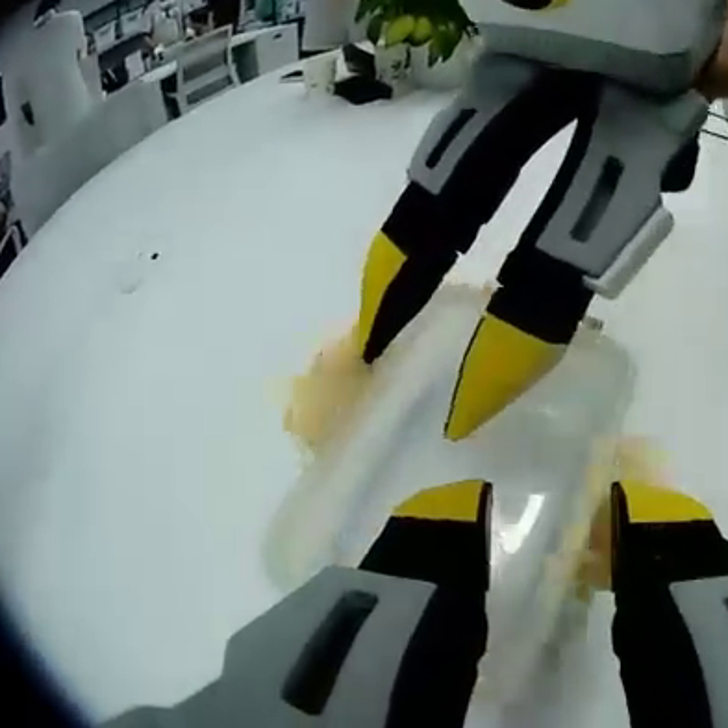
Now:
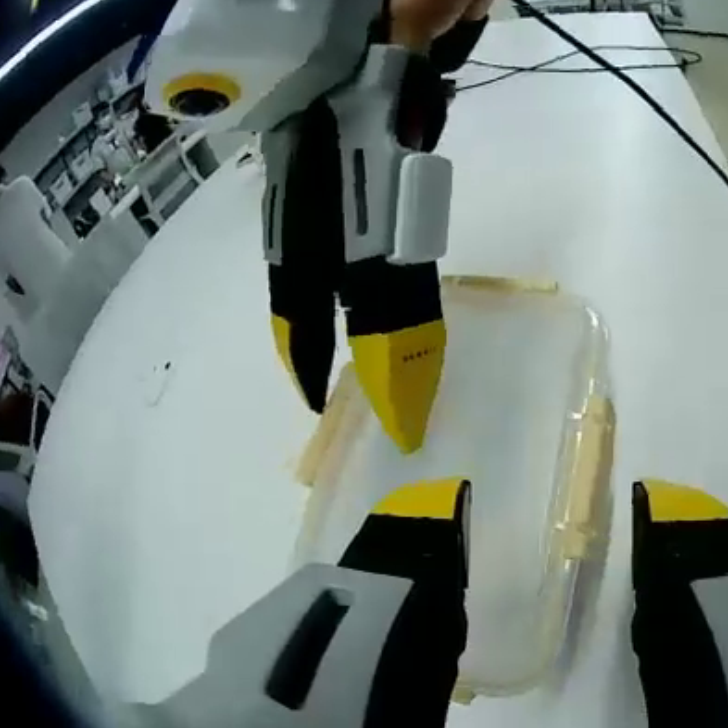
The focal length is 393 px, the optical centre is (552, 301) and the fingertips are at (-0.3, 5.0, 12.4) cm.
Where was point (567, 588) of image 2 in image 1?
[557, 601]
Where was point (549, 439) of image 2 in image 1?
[563, 464]
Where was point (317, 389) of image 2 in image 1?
[381, 341]
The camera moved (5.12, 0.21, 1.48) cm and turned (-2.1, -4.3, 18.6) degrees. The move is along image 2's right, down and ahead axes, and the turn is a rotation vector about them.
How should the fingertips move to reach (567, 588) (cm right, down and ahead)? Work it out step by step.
In image 1: (557, 601)
Lens distortion: too large to triangulate
Estimated depth ≈ 14.9 cm
Right of the camera ≈ 0.7 cm
Down from the camera ≈ 13.5 cm
Offset = (right, down, depth) - fingertips = (0.7, 13.5, 14.9) - (-0.3, 5.0, 12.4) = (1.0, 8.5, 2.5) cm
Between the fingers? no
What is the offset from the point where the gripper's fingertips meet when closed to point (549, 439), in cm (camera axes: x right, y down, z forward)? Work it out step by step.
In image 1: (563, 464)
Lens distortion: small
With the camera's turn undone = (563, 464) rotated by (2.1, 4.3, -18.6) degrees = (641, 432)
Disparity in x = 641 - 549 = 92 px
Pixels from centre = 641 - 552 = 89 px
Depth = (focal length · move right - pixels from centre · move ahead) / disparity = (393 · 5.12 - 89 · 1.48) / 92 = (2012.16 - 131.72) / 92 = 1880.44 / 92 = 20.4 cm
Right of the camera ≈ -0.2 cm
Down from the camera ≈ 7.5 cm
Offset = (right, down, depth) - fingertips = (-0.2, 7.5, 20.4) - (-0.3, 5.0, 12.4) = (0.1, 2.5, 8.0) cm
Between the fingers? no
